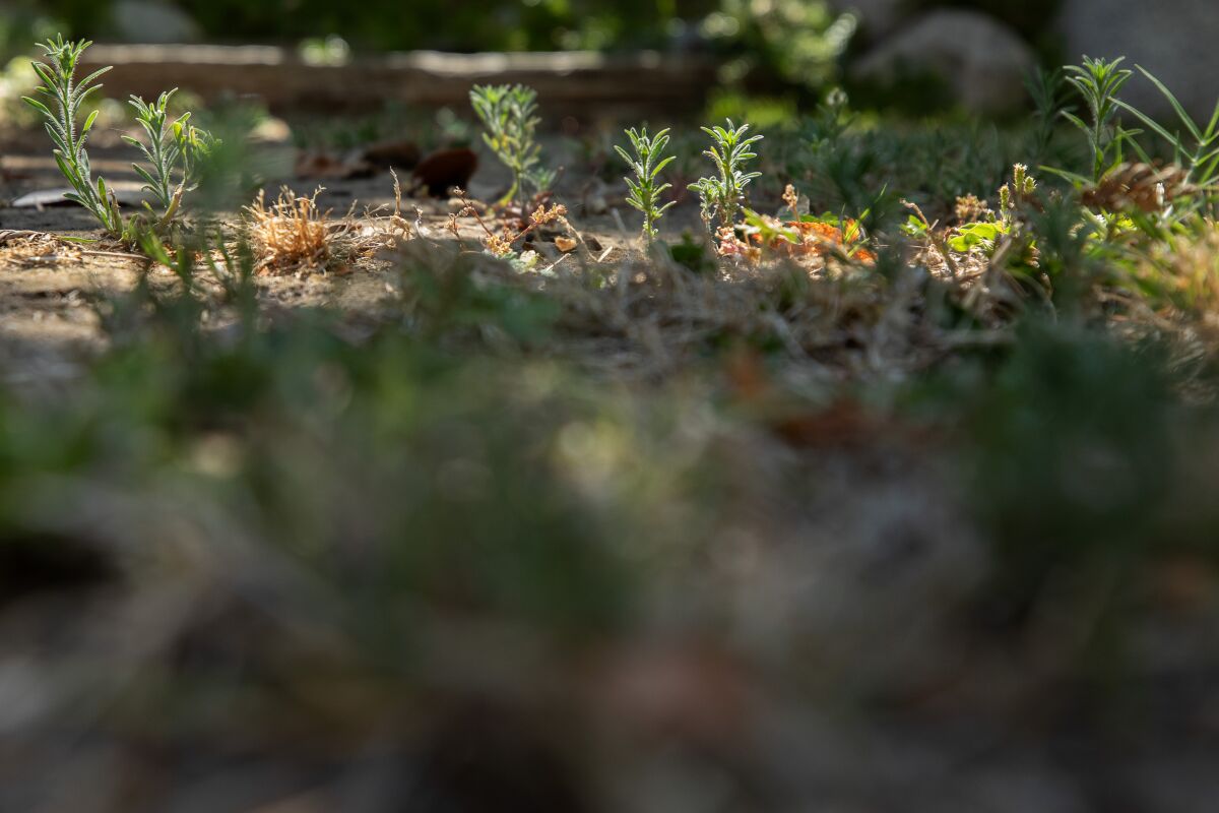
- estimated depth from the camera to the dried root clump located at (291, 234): 1.04 metres.
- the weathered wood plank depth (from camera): 1.98 metres.
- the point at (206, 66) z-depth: 1.93 metres.
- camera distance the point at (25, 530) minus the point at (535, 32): -1.56 metres.
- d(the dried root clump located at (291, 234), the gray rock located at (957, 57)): 1.29 metres.
